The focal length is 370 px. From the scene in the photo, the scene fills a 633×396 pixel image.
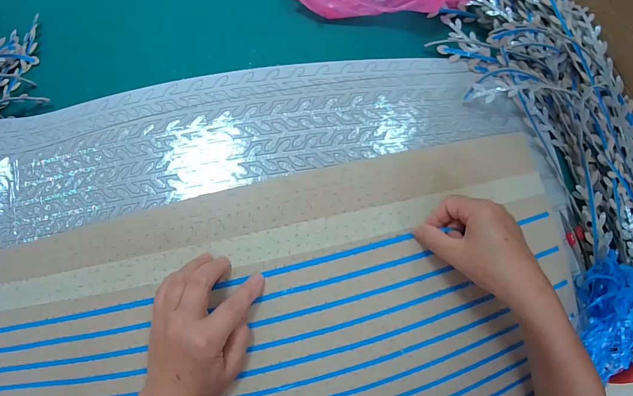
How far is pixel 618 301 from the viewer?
30.3 centimetres

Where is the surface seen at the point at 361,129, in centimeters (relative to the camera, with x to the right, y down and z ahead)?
(5.0, -7.7, 40.4)

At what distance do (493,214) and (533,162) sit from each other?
0.538 feet

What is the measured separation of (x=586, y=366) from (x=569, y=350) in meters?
0.035

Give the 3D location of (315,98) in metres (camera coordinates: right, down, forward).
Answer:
(-0.001, -0.114, 0.408)

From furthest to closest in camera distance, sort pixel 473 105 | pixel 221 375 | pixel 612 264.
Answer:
pixel 473 105
pixel 612 264
pixel 221 375

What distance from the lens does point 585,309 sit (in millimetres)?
360

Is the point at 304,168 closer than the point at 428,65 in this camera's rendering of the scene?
Yes

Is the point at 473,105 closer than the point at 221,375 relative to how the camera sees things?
No

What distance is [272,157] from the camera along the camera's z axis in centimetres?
38.4

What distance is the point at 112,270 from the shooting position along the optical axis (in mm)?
334

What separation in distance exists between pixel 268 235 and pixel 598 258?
42.7 cm

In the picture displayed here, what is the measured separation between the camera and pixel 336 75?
420 millimetres

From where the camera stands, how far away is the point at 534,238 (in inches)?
15.66

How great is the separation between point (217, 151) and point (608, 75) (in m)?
0.501

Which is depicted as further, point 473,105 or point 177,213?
point 473,105

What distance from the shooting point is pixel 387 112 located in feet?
1.358

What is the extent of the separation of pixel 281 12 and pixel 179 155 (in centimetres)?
23.2

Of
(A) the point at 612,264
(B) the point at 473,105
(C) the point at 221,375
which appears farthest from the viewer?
(B) the point at 473,105

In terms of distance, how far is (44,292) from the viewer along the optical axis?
31.0 centimetres

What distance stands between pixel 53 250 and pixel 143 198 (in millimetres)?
128

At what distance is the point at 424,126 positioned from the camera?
41.5cm

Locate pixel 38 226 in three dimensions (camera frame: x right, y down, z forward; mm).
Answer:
(-321, 30, 331)
